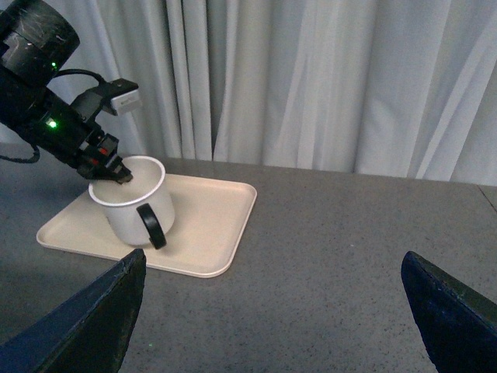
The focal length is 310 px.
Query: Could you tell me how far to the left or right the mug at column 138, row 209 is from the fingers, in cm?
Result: Left by 14.6cm
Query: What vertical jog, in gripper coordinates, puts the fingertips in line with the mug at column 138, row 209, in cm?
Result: Down by 14.4cm
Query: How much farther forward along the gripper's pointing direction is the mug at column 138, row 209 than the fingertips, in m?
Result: About 0.245m
